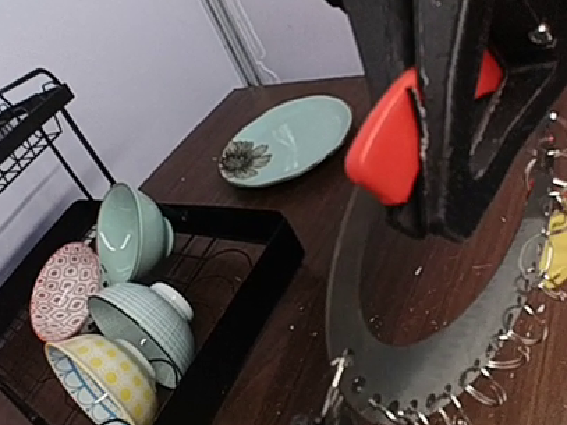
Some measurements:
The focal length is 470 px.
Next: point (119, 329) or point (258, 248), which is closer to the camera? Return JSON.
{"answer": "point (119, 329)"}

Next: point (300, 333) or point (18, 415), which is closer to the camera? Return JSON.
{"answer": "point (300, 333)"}

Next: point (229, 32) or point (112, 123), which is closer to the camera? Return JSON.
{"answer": "point (112, 123)"}

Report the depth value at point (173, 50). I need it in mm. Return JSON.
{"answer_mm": 796}

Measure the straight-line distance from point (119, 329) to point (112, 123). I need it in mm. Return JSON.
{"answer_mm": 415}

